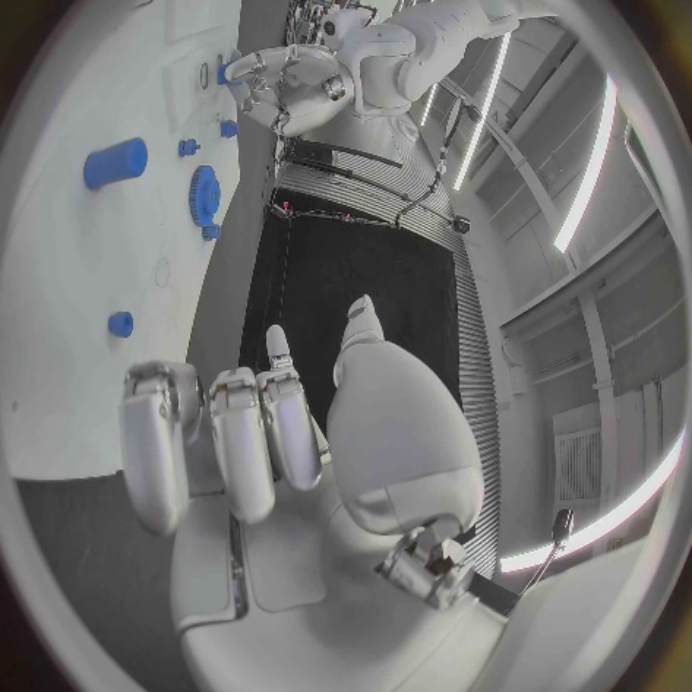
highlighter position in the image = No highlighter in view.
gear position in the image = x=205, y=193
